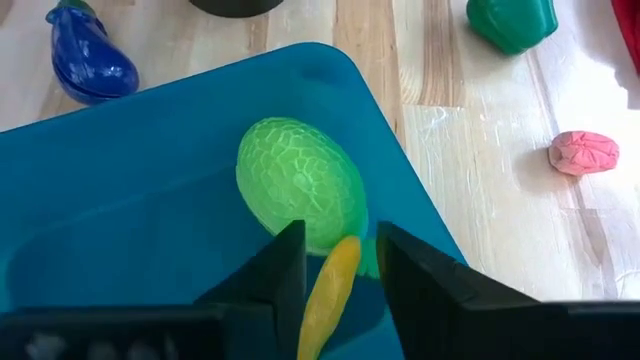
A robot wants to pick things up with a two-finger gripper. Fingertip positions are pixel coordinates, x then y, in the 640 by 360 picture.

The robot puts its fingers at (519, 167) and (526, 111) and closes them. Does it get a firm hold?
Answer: No

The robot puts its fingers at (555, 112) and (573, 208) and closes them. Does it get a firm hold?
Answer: Yes

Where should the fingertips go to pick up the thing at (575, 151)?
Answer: [[572, 129], [573, 192]]

